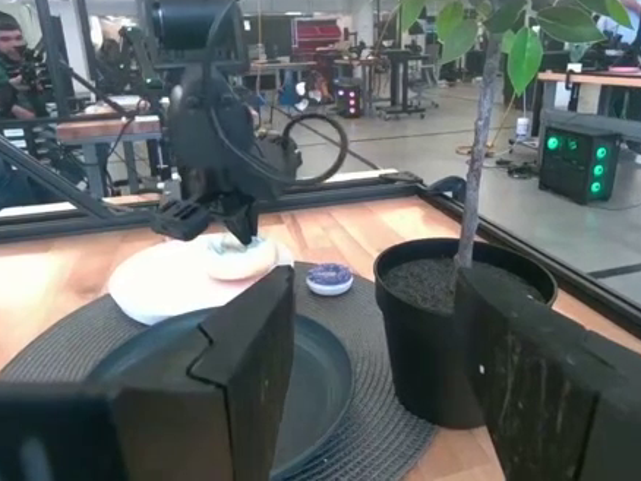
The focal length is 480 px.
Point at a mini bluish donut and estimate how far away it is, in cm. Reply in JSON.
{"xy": [330, 278], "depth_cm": 51.0}
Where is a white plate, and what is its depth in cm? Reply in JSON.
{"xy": [151, 288], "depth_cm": 49.8}
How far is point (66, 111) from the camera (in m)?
1.997
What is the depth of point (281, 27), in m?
4.167
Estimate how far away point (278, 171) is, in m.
0.446
